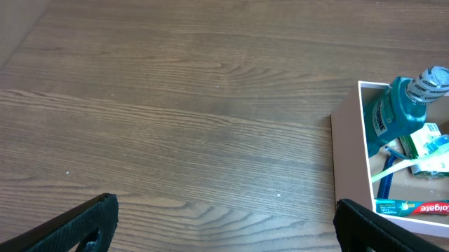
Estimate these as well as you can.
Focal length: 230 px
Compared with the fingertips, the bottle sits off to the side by 212 millimetres to the right.
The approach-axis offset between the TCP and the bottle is 190 millimetres.
